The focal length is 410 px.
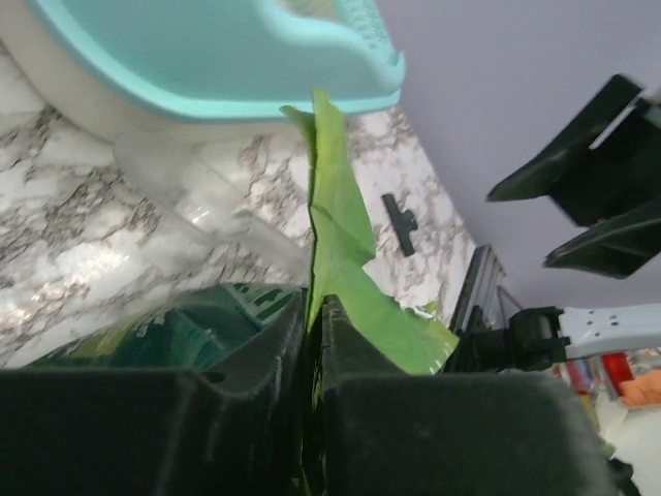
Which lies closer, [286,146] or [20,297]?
[20,297]

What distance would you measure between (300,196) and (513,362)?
0.424m

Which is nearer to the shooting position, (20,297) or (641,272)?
(20,297)

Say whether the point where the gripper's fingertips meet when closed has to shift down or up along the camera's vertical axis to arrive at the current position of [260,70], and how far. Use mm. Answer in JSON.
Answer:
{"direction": "up", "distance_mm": 144}

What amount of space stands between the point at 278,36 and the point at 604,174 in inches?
10.07

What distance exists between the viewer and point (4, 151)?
10.15 inches

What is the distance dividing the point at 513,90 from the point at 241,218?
626mm

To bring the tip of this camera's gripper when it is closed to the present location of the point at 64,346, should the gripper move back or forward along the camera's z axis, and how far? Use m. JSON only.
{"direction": "forward", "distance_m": 0.094}

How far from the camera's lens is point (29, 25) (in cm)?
22.3

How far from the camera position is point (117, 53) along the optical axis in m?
0.224

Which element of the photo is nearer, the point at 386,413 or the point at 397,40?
the point at 386,413

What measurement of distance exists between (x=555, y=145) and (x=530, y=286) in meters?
0.702

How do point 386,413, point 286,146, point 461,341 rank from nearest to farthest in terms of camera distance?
point 386,413 < point 286,146 < point 461,341

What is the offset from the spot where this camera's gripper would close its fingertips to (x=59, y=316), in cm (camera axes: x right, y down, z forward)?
(-16.6, 2.1, 10.3)

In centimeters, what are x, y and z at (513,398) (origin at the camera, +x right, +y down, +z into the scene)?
(1.5, 1.2, 3.3)

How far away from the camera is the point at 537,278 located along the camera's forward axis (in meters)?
0.899

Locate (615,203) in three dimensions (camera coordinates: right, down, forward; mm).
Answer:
(211, -37, 299)

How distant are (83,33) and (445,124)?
715 millimetres

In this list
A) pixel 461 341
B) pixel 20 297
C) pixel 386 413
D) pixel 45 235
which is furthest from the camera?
pixel 461 341

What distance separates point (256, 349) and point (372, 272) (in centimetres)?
44.7

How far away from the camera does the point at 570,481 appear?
0.029m

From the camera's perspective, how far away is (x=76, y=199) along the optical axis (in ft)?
0.925

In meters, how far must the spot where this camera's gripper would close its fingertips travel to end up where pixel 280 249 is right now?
0.235

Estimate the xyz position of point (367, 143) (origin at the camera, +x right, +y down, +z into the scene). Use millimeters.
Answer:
(54, -174, 640)

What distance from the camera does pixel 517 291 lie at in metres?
0.934

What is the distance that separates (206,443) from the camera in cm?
4.3

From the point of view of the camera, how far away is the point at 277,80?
0.300 meters
